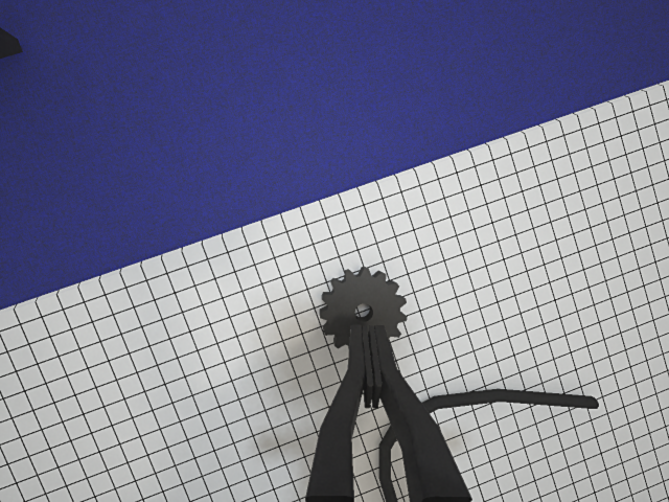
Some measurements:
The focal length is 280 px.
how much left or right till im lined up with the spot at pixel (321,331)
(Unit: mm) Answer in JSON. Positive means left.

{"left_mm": 21}

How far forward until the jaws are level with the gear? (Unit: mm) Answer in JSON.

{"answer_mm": 19}

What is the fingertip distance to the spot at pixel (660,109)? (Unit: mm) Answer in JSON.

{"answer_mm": 199}

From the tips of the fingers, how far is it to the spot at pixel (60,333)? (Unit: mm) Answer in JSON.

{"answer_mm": 146}

